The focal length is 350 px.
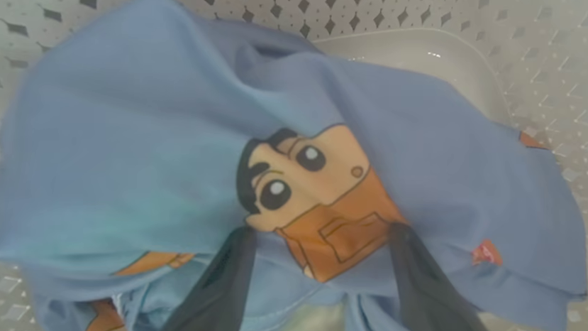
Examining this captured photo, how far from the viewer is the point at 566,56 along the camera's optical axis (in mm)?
115

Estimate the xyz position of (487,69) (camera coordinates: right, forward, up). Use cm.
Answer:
(8.6, 14.8, 4.3)

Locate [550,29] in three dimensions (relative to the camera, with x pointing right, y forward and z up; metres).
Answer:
(0.091, 0.114, 0.049)

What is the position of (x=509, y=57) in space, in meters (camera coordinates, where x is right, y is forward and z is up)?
(0.089, 0.135, 0.045)

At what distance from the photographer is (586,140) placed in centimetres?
12.3

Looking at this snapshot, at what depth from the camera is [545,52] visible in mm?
122

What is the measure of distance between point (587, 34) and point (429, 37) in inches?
2.34

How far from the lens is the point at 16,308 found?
14.8 cm

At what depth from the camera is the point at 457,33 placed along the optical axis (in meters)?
0.141

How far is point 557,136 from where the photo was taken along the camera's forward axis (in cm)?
13.4

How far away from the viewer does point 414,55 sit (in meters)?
0.160

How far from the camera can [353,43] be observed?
150mm

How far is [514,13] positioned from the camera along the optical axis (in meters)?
0.119
